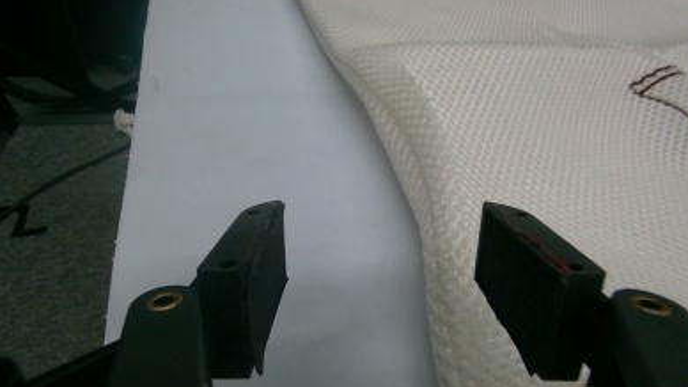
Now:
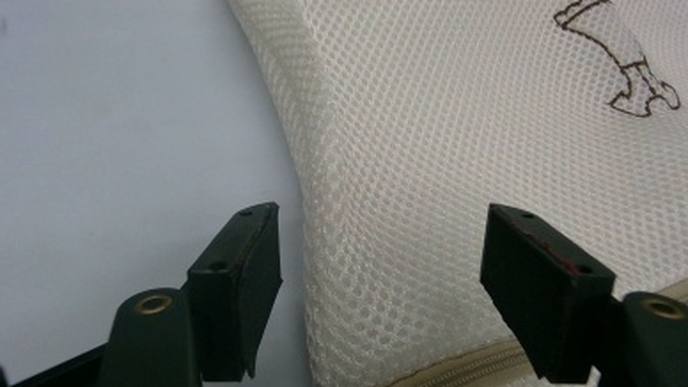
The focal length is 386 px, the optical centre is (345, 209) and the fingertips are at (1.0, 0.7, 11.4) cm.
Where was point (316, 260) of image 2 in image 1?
[444, 281]
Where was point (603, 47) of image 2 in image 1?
[683, 112]
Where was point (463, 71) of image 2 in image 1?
[551, 129]
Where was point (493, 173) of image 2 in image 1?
[591, 219]
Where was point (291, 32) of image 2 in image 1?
[405, 88]
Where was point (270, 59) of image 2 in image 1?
[382, 113]
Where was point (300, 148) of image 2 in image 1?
[416, 184]
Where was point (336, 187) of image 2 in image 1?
[460, 217]
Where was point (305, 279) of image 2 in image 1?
[431, 302]
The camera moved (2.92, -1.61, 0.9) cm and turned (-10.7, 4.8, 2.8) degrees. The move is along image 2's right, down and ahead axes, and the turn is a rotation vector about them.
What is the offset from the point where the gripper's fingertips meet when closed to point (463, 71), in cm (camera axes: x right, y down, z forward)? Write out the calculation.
Match in image 1: (551, 129)
Lens distortion: small
With the camera's turn undone = (551, 129) rotated by (10.7, -4.8, -2.8) degrees = (516, 45)
Parallax in x = 516 − 463 = 53 px
Pixels from centre = 516 − 345 = 171 px
Depth = (focal length × move right − pixels from centre × move ahead) ÷ parallax = (386 × 2.92 − 171 × 0.9) ÷ 53 = (1127.12 − 153.9) ÷ 53 = 973.22 ÷ 53 = 18.4 cm
Right of the camera = (x − centre x) × depth ÷ focal length = (463 − 345) × 18.4 ÷ 386 = 5.6 cm
Down from the camera = (y − centre y) × depth ÷ focal length = (71 − 209) × 18.4 ÷ 386 = -6.6 cm
From the fingertips = (right, down, depth) − fingertips = (5.6, -6.6, 18.4) − (1.0, 0.7, 11.4) = (4.6, -7.3, 7.0) cm
Between the fingers? no
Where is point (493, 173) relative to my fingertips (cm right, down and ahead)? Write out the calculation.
Match in image 1: (591, 219)
Lens distortion: small
With the camera's turn undone = (591, 219) rotated by (10.7, -4.8, -2.8) degrees = (549, 137)
Parallax in x = 549 − 493 = 56 px
Pixels from centre = 549 − 345 = 204 px
Depth = (focal length × move right − pixels from centre × move ahead) ÷ parallax = (386 × 2.92 − 204 × 0.9) ÷ 56 = (1127.12 − 183.6) ÷ 56 = 943.52 ÷ 56 = 16.8 cm
Right of the camera = (x − centre x) × depth ÷ focal length = (493 − 345) × 16.8 ÷ 386 = 6.4 cm
Down from the camera = (y − centre y) × depth ÷ focal length = (173 − 209) × 16.8 ÷ 386 = -1.6 cm
From the fingertips = (right, down, depth) − fingertips = (6.4, -1.6, 16.8) − (1.0, 0.7, 11.4) = (5.4, -2.3, 5.4) cm
Between the fingers? no
